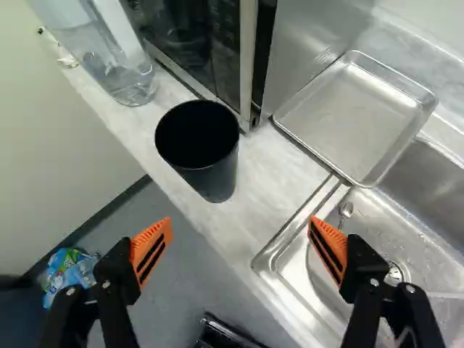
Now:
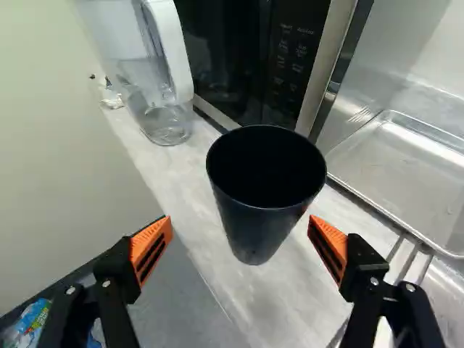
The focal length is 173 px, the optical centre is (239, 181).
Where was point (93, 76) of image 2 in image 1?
[40, 30]
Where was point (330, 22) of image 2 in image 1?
out of view
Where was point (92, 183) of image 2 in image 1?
[74, 145]
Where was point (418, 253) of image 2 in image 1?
[341, 185]
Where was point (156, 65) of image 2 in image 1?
[102, 29]
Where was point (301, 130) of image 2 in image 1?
[245, 93]
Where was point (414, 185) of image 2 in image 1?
[355, 130]
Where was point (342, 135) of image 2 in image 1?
[295, 87]
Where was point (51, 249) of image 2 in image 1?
[57, 208]
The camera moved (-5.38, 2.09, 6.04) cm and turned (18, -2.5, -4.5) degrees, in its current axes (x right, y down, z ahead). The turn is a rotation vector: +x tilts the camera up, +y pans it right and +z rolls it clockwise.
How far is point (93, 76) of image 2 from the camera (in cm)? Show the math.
Same point in image 1: (40, 30)
Lens distortion: too large to triangulate
Estimated depth ≈ 49.5 cm
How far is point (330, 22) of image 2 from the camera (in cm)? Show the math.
Same point in image 1: out of view, so can't triangulate
Estimated depth ≈ 14.3 cm
